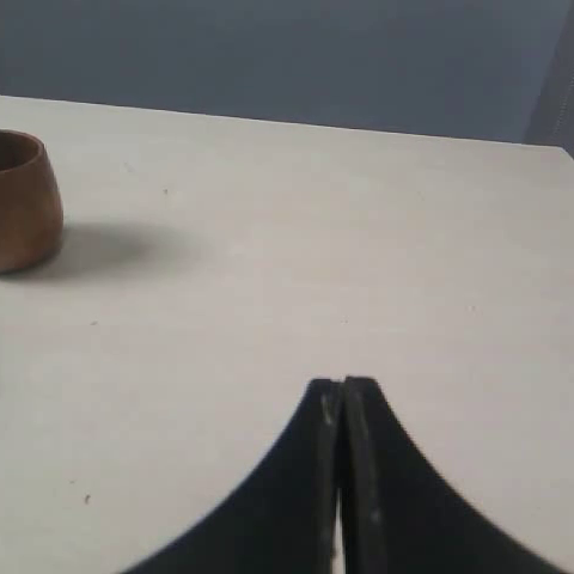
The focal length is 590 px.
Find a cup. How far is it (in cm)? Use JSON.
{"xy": [12, 194], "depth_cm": 35.8}
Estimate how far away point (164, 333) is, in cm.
37.0
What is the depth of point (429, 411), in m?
0.345
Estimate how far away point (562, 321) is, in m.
0.433
